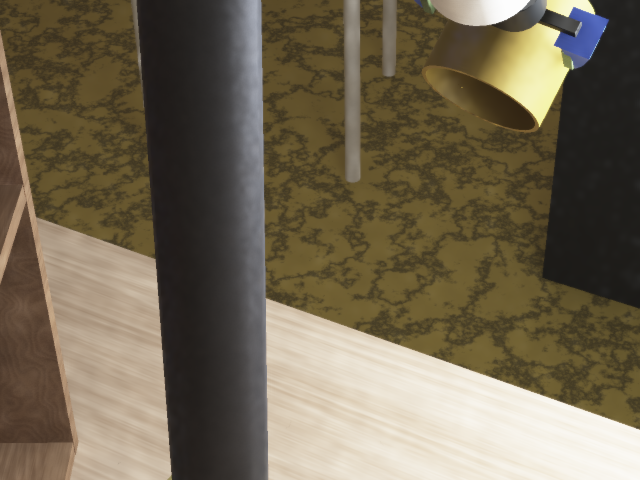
**Can you tell me whether the mug at (x=502, y=68) or the spot at (x=229, y=138) is closer to the camera? Tell me briefly.**
the spot at (x=229, y=138)

**Is the separation between the spot at (x=412, y=430) and the camera under 0.8 m?**
No

**Taking depth into account, what's the distance between the spot at (x=412, y=430) and the mug at (x=502, y=68)? Tell me briefly.**
roughly 0.36 m

**the spot at (x=273, y=123) further from lens than the spot at (x=77, y=430)**
Yes

**Tell me the distance from the camera to the spot at (x=362, y=50). Answer in a sentence.**
It's about 2.83 m away.

